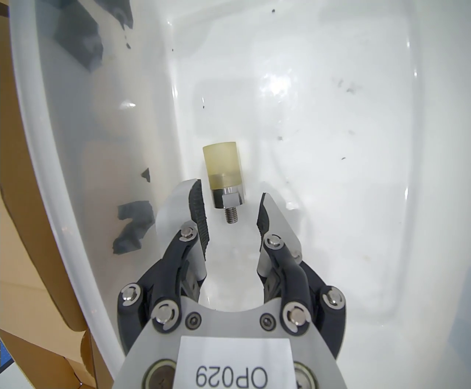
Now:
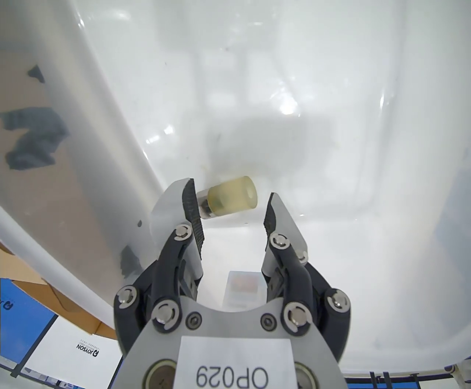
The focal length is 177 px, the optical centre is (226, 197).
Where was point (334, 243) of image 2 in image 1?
[359, 348]
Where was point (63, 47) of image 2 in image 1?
[160, 151]
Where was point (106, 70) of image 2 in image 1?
[187, 173]
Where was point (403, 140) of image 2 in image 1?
[418, 260]
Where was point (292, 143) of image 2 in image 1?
[328, 252]
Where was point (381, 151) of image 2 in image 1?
[401, 268]
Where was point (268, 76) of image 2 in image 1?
[314, 201]
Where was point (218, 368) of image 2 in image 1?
on the gripper
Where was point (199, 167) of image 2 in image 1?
[242, 257]
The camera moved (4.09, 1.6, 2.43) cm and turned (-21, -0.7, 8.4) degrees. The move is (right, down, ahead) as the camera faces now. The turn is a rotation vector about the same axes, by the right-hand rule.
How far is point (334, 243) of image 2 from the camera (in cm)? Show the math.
Match in image 1: (359, 348)
Lens distortion: too large to triangulate
Depth by eye ≈ 16.5 cm
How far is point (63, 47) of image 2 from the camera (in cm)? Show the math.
Match in image 1: (160, 151)
Lens distortion: too large to triangulate
Depth by eye ≈ 9.8 cm
